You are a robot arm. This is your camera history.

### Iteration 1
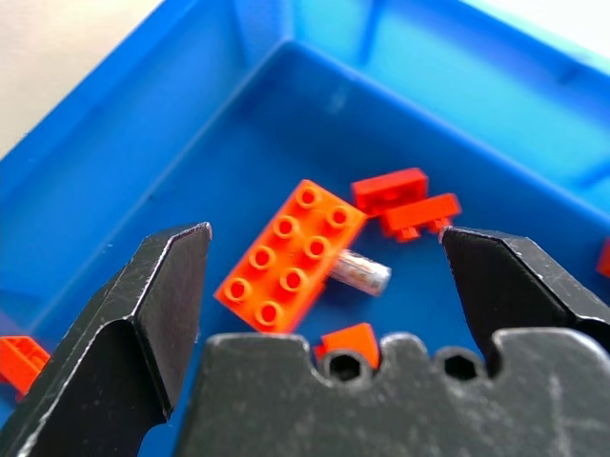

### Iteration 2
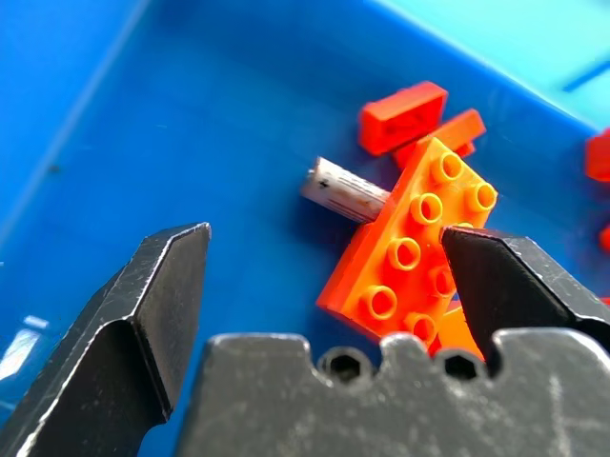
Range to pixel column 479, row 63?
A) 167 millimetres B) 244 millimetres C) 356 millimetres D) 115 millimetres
A
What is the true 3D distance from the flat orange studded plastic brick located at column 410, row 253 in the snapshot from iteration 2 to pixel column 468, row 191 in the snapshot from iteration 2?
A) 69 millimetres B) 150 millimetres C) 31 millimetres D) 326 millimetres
C
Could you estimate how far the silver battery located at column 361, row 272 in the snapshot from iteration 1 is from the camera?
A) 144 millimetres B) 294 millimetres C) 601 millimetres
A
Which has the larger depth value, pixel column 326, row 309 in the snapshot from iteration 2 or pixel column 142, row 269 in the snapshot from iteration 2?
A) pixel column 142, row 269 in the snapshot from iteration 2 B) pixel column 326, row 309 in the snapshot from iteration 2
B
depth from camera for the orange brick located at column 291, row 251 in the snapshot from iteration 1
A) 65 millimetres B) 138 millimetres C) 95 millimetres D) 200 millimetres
B
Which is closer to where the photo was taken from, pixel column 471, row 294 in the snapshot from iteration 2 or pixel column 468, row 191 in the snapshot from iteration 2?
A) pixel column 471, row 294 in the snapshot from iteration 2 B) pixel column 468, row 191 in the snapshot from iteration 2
A
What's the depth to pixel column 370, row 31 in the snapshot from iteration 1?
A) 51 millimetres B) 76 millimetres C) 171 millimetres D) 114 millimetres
C
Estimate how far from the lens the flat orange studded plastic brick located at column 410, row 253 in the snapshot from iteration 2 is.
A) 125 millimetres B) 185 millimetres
A
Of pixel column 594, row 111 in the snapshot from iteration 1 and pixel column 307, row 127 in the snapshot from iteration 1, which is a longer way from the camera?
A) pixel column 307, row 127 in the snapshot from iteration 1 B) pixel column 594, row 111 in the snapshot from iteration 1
A
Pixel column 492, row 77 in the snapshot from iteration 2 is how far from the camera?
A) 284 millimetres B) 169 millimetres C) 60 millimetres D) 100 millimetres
B
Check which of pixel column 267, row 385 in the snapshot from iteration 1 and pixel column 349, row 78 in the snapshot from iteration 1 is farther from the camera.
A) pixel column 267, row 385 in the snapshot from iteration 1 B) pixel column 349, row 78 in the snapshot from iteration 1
B
